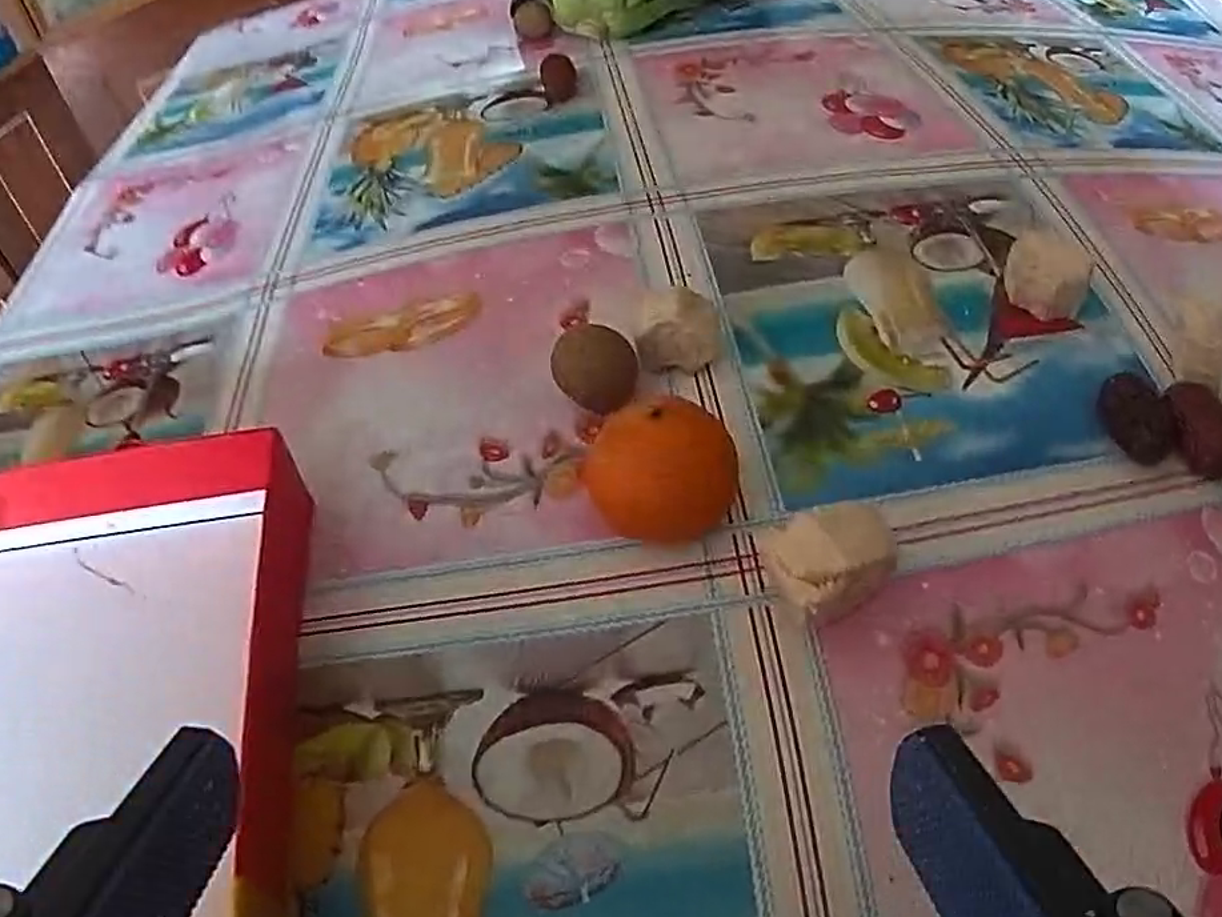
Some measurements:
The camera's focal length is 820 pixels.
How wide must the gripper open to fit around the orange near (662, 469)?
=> 3cm
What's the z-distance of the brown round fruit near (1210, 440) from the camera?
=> 16cm
